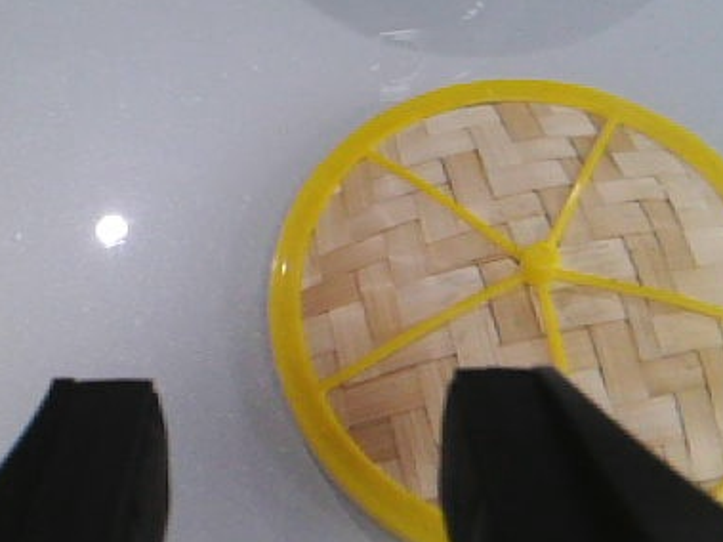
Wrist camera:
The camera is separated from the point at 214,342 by 41 cm.
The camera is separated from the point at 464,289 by 38 cm.
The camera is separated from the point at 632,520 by 8 cm.
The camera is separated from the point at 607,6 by 49 cm.
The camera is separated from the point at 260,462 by 39 cm.
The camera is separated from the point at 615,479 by 9 cm.
